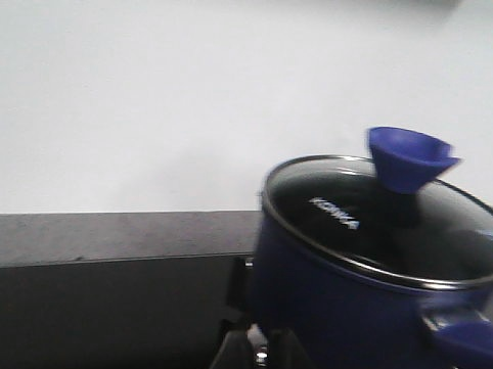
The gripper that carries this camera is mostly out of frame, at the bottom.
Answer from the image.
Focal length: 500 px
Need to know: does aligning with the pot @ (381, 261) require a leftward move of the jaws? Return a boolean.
false
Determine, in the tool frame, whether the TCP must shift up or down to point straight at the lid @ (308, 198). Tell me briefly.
Go down.
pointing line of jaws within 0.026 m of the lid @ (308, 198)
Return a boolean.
false
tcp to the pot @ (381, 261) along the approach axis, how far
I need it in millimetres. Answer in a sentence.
In the gripper's forward direction, the gap from the tips to the pot @ (381, 261) measures 142 mm.
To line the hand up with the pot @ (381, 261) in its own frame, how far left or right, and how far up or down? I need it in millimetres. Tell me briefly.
Shift 64 mm to the right and 38 mm down.
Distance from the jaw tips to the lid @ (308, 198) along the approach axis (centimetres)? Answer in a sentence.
Projected onto the approach axis, the distance from the fingertips to the lid @ (308, 198) comes to 20.0 cm.
